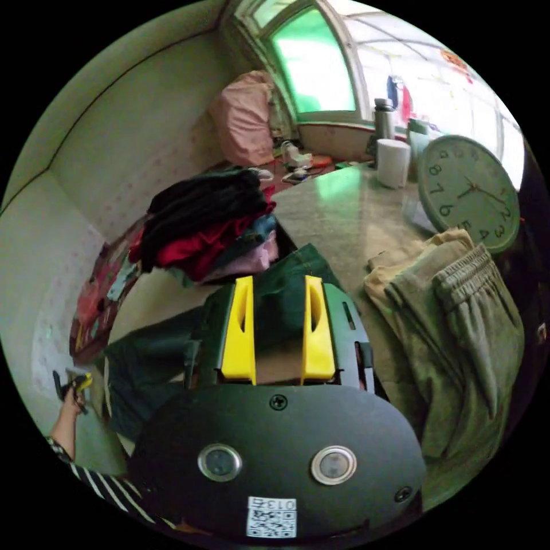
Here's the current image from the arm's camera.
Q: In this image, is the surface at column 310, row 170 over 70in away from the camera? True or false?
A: False
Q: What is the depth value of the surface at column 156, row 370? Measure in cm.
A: I'd say 37.3cm.
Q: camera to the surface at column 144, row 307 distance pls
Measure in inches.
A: The depth is 24.0in.
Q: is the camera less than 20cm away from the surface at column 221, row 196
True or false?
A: False
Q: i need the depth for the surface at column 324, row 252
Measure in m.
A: Maybe 0.416m.
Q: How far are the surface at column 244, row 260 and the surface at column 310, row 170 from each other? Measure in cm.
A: My estimate is 92.4cm.
